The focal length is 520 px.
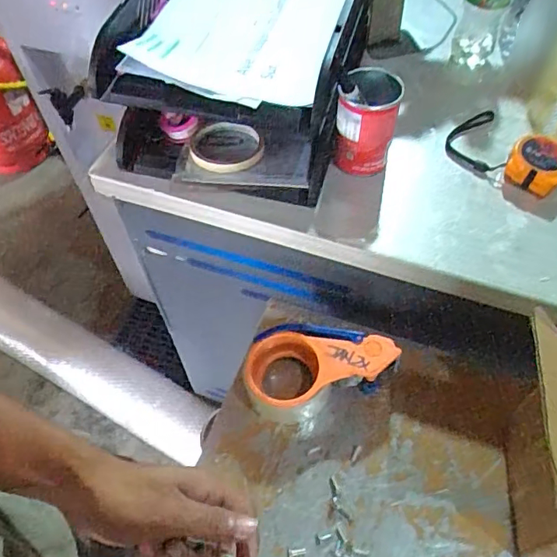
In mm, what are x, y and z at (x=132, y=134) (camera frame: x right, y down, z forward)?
(-176, -174, 629)

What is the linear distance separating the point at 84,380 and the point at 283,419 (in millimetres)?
886

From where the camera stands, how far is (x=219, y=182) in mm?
591

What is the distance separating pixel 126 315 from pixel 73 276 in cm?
22.4

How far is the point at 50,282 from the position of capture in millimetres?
1588

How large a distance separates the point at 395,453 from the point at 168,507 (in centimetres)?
27.0

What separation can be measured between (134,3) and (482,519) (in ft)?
2.117

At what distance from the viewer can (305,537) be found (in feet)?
1.610

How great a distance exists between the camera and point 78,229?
5.140 ft

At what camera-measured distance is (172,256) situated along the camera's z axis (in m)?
0.734

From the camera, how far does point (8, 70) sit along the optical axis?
59.92 inches

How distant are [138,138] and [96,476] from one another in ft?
1.374

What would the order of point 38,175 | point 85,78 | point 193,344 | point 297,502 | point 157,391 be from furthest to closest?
point 38,175 → point 157,391 → point 193,344 → point 85,78 → point 297,502

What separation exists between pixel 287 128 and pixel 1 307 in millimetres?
1173

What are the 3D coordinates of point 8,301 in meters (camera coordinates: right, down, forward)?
(-0.737, 0.063, 1.427)

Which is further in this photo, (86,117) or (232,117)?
(86,117)

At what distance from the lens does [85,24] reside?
77.1cm

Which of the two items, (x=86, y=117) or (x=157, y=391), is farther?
(x=157, y=391)

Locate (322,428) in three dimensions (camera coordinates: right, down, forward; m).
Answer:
(0.046, 0.158, 0.549)

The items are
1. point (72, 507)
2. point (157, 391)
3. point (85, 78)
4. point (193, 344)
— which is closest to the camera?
point (72, 507)

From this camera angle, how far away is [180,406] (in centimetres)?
125.5

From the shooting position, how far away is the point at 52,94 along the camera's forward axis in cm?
83.5

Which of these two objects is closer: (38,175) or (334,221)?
(334,221)
